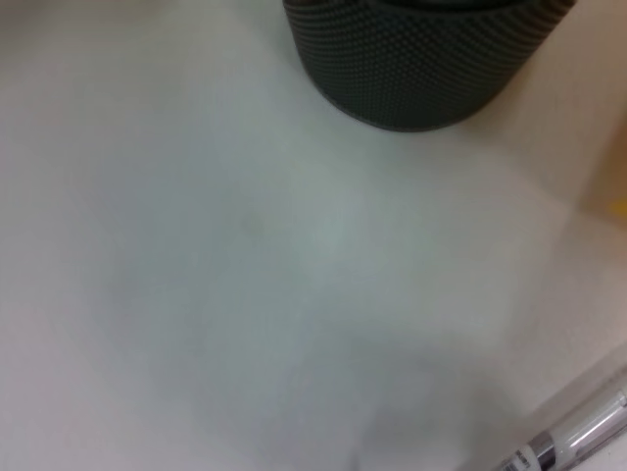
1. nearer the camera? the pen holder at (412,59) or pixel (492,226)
pen holder at (412,59)
